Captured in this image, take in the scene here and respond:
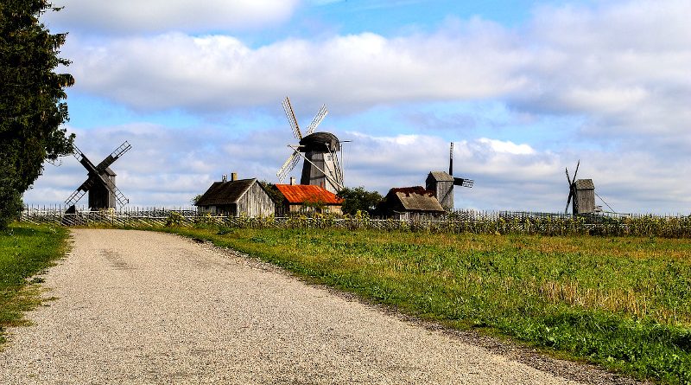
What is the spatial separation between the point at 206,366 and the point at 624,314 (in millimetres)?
10601

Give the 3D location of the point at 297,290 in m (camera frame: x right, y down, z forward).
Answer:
(-1.40, 2.85, 21.12)

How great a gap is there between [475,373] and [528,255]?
1120 inches

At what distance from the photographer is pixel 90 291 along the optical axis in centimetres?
2048

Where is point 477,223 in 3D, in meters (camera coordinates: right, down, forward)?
(13.19, 3.11, 72.44)

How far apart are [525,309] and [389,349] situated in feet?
19.4

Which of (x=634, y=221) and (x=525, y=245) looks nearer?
(x=525, y=245)

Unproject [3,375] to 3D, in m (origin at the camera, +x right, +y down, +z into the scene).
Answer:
(-5.07, 2.70, 10.72)

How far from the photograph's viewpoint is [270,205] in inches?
3022

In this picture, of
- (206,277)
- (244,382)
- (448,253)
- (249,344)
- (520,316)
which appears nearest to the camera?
(244,382)

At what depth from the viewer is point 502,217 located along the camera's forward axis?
7706 centimetres

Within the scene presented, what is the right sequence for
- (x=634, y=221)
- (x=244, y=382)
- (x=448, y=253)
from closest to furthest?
1. (x=244, y=382)
2. (x=448, y=253)
3. (x=634, y=221)

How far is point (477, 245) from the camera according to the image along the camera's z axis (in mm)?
47000

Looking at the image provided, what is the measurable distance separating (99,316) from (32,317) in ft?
4.71

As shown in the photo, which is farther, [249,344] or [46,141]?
[46,141]

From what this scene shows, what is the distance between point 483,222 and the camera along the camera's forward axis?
72500 millimetres

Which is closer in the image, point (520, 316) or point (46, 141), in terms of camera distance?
point (520, 316)

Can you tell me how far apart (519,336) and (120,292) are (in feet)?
37.9

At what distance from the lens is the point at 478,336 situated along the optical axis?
46.3ft

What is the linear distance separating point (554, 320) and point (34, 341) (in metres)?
10.6

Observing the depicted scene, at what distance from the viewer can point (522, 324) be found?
48.9ft

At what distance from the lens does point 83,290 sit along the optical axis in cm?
2086

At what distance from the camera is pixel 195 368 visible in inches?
428
